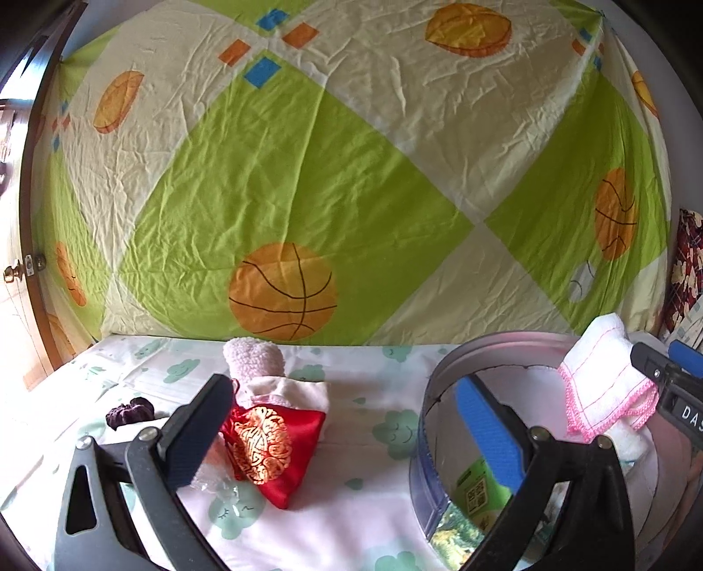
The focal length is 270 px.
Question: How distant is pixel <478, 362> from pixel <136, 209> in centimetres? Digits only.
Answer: 50.2

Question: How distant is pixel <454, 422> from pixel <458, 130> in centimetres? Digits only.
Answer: 31.3

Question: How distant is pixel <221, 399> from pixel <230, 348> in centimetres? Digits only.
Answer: 18.4

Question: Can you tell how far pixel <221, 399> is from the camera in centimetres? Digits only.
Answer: 9.6

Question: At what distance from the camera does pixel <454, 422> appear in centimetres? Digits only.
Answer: 21.4

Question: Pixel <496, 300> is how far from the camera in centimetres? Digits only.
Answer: 34.2

